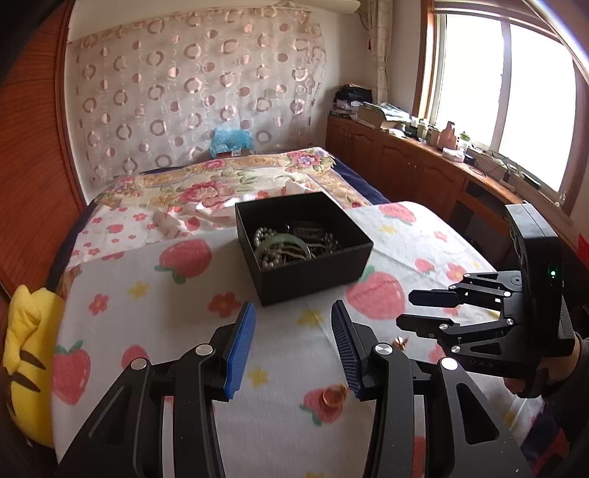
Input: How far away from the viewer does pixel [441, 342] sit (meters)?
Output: 0.14 meters
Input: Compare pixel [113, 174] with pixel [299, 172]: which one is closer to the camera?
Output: pixel [299, 172]
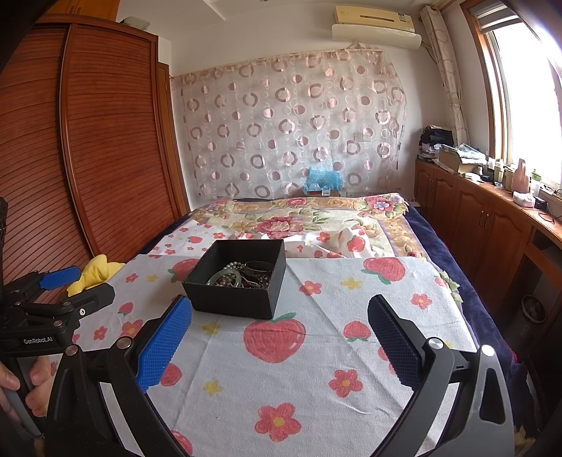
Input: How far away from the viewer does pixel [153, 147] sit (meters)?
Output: 1.07 meters
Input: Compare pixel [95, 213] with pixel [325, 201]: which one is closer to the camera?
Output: pixel [95, 213]
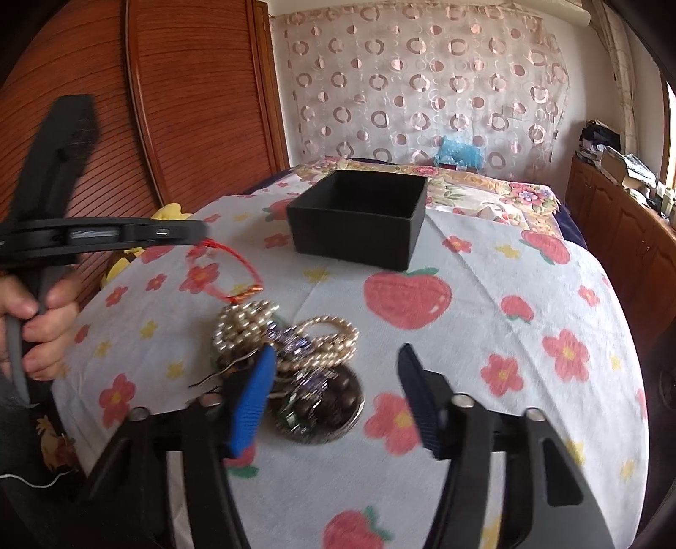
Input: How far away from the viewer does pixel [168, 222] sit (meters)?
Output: 0.15 meters
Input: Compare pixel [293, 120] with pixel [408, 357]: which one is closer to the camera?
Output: pixel [408, 357]
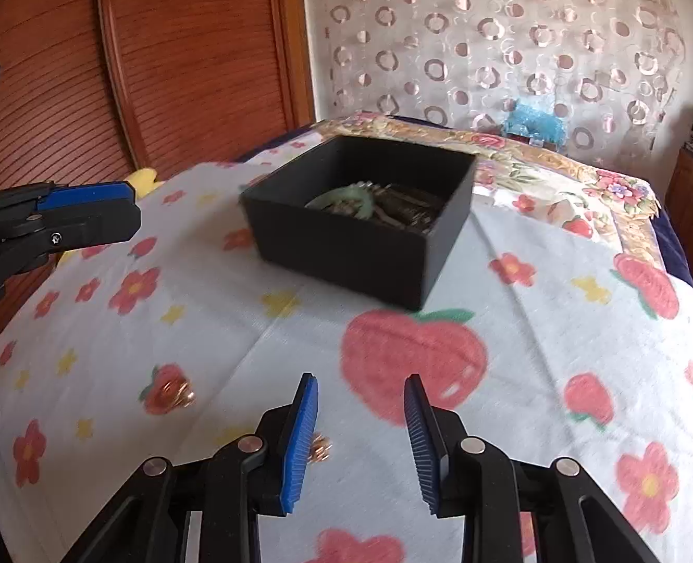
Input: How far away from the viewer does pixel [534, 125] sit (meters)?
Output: 1.44 meters
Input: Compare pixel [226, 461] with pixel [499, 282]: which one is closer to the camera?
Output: pixel [226, 461]
